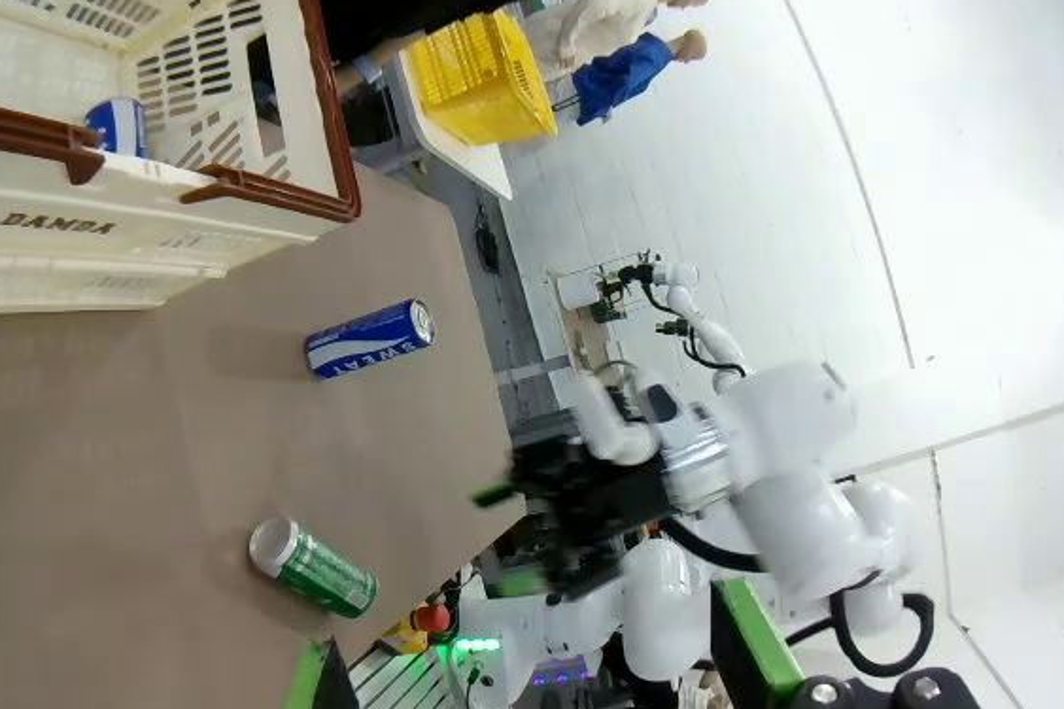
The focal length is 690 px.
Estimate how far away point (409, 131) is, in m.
1.296
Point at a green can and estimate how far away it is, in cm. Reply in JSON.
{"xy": [286, 553], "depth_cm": 54.6}
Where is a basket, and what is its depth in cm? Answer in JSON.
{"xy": [475, 67], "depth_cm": 123.4}
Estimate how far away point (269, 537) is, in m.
0.565
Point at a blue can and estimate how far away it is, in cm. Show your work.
Pixel: (395, 331)
Opposite edges: (308, 360), (432, 318)
Size in the image = sqrt((432 - 308)^2 + (360 - 318)^2) = 131 px
Actual size ≈ 14.0 cm
Depth = focal length * actual size / size in the image = 690 * 14.0 / 131 = 73.7 cm
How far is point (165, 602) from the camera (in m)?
0.448
